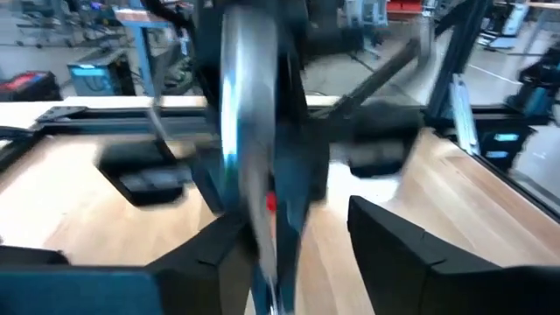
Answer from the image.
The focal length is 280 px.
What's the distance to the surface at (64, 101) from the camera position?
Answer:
59.9 cm
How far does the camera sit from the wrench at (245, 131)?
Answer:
10.5 cm
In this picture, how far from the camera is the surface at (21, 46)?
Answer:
384.6 cm
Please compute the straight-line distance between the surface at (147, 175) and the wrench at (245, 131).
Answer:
9.3 cm
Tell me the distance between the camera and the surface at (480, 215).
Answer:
36.4 cm
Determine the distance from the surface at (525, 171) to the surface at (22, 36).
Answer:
595.9 cm
